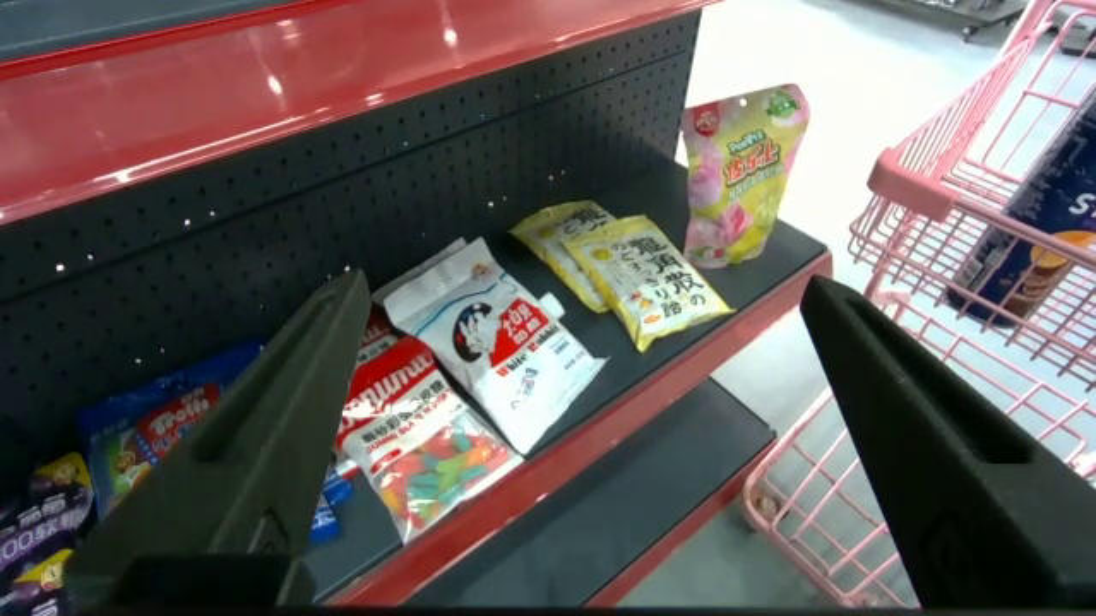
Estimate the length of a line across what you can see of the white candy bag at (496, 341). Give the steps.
Actual span ≈ 20.8 cm
Edges: (426, 271), (564, 409)
Span in pixels = sqrt((564 - 426)^2 + (409 - 271)^2) = 195 px
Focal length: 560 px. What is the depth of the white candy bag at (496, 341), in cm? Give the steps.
Depth = focal length * actual span / span in pixels = 560 * 20.8 / 195 = 59.7 cm
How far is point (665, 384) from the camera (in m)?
0.608
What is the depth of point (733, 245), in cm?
68.8
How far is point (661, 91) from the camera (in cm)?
78.9
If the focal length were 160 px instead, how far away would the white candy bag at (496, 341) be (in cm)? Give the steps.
Depth = focal length * actual span / span in pixels = 160 * 20.8 / 195 = 17.1 cm
